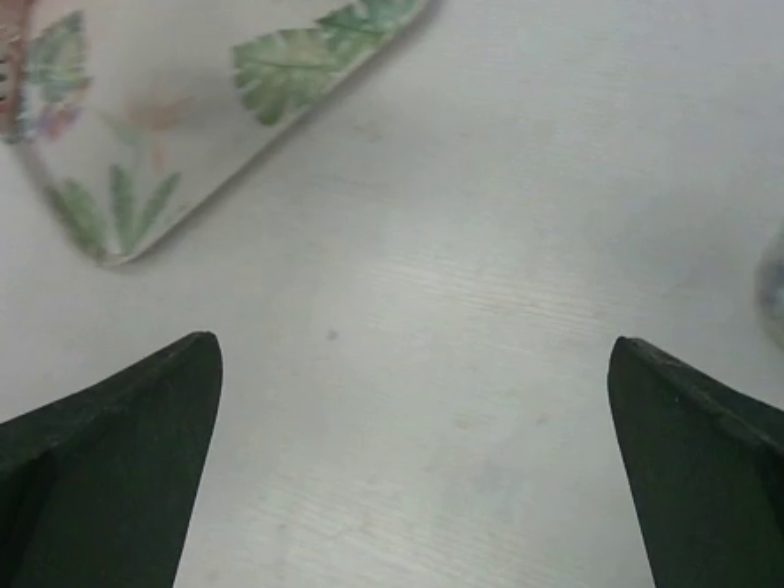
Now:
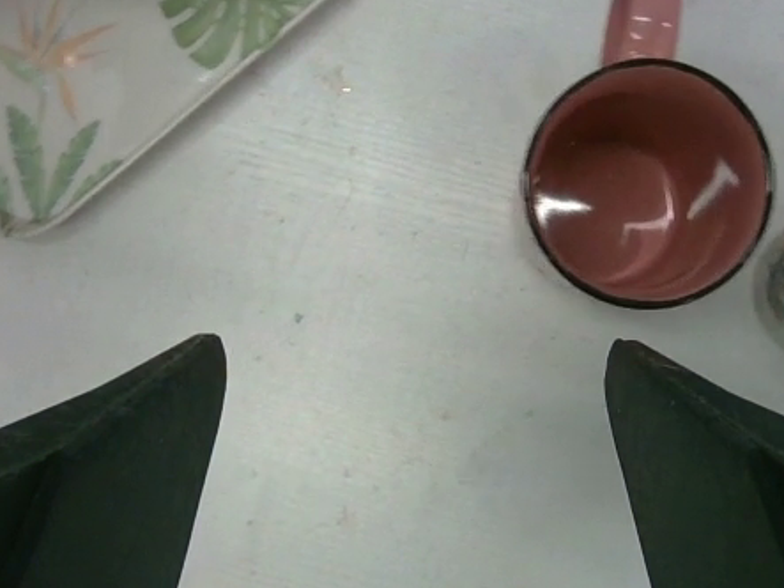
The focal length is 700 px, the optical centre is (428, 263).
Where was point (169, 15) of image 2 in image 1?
[239, 85]
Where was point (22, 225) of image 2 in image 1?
[111, 258]
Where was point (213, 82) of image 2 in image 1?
[267, 136]
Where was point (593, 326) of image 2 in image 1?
[600, 337]
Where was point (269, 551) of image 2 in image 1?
[298, 556]
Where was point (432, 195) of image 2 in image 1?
[451, 223]
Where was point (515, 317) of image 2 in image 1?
[527, 331]
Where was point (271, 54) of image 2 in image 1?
[319, 112]
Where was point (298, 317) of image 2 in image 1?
[331, 335]
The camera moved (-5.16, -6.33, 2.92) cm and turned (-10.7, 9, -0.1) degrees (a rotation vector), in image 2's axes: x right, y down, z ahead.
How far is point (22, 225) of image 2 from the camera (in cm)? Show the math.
In image 1: (111, 258)
Lens distortion: small
Without the rotation = (111, 258) rotated by (10.7, -9, 0.1) degrees = (-41, 118)
Parallax in y = 118 - 225 = -107 px
Pixels from centre = 118 - 263 = -145 px
Depth = (focal length * move down - pixels from centre * move ahead) / parallax = (700 * (-6.33) - (-145) * 2.92) / (-107) = (-4431 - (-423.4)) / (-107) = -4007.6 / (-107) = 37.5 cm
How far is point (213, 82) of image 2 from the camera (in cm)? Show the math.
In image 1: (267, 136)
Lens distortion: small
Without the rotation = (267, 136) rotated by (10.7, -9, 0.1) degrees = (133, -17)
Parallax in y = -17 - 82 = -99 px
Pixels from centre = -17 - 263 = -280 px
Depth = (focal length * move down - pixels from centre * move ahead) / parallax = (700 * (-6.33) - (-280) * 2.92) / (-99) = (-4431 - (-817.6)) / (-99) = -3613.4 / (-99) = 36.5 cm
